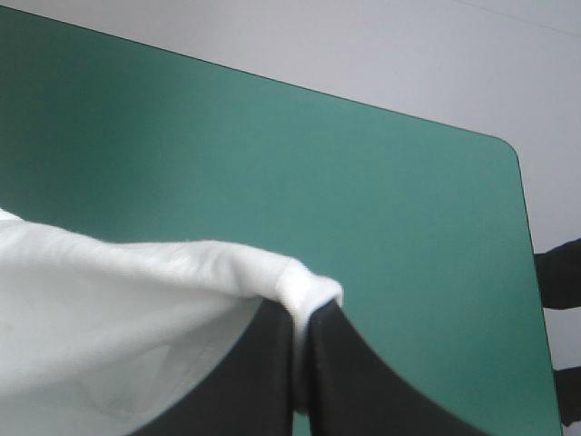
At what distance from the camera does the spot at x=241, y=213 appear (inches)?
20.1 inches.
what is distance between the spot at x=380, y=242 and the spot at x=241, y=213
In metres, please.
0.169 metres.
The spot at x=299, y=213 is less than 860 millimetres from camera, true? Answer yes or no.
Yes.
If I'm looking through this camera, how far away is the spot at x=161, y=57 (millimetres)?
589 millimetres.
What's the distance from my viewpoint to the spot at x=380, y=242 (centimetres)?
53.5 centimetres.
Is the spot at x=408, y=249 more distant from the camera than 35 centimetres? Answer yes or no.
Yes.
